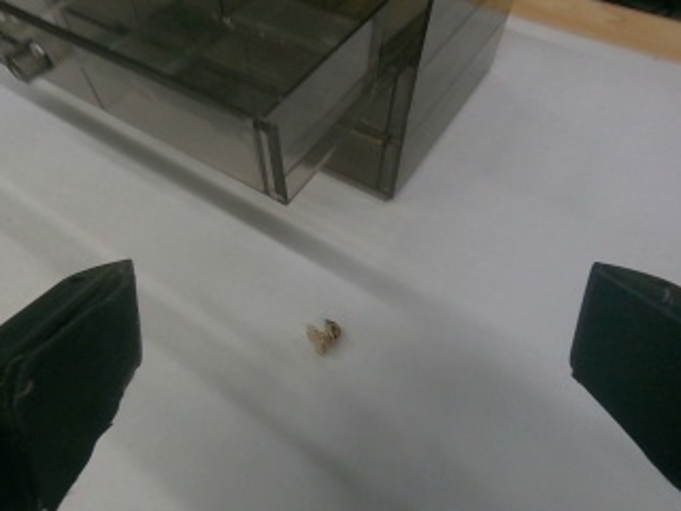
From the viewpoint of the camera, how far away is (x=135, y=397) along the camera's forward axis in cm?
16.8

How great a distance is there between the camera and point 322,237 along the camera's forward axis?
215mm

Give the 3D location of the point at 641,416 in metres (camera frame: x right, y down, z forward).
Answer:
(0.049, 0.027, 0.080)

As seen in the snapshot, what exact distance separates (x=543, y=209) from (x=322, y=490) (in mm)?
164

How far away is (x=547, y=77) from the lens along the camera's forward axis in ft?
0.96

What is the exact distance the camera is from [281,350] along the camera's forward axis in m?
0.18

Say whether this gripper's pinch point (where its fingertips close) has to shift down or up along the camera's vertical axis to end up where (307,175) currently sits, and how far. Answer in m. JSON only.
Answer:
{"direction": "up", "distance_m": 0.031}

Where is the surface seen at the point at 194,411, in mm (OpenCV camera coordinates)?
(-54, 58, 167)

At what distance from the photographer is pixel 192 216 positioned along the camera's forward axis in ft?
0.72

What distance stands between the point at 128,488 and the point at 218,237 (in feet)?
0.35

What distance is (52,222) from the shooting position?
21.3 cm

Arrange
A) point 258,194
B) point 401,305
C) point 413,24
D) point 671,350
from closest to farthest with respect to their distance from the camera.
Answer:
point 671,350 < point 413,24 < point 401,305 < point 258,194

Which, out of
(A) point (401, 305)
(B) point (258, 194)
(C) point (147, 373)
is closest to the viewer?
(C) point (147, 373)

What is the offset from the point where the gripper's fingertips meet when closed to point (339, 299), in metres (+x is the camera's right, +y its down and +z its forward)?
(-0.002, 0.012, 0.084)

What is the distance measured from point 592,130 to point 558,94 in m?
0.03

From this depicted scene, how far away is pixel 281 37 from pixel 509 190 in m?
0.13

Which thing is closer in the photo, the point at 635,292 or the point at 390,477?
the point at 635,292

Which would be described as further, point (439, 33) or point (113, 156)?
point (113, 156)

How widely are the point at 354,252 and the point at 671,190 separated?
16.4cm

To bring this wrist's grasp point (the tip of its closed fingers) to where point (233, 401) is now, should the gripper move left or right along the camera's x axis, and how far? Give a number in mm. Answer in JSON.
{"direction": "left", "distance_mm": 41}

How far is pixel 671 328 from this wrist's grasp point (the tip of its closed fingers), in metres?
0.06

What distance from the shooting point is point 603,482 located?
16.2 centimetres

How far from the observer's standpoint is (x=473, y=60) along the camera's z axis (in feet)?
0.79

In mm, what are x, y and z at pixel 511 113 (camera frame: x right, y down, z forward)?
(97, -81, 271)

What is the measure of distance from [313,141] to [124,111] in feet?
0.22

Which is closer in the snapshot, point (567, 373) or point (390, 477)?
point (390, 477)

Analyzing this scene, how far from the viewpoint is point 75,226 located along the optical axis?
0.21m
